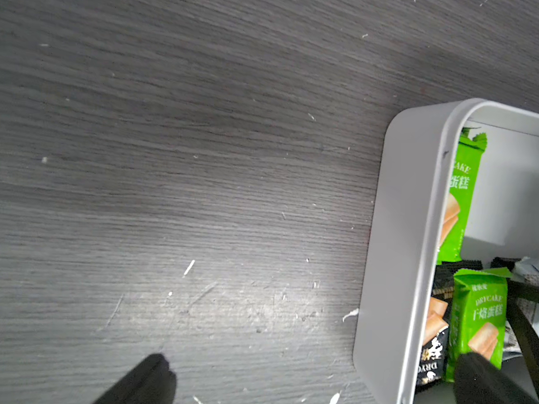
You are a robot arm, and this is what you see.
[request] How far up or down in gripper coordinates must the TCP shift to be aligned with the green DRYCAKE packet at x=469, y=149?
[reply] up by 1.3 inches
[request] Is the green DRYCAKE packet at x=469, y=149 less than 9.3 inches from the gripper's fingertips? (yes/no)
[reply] yes
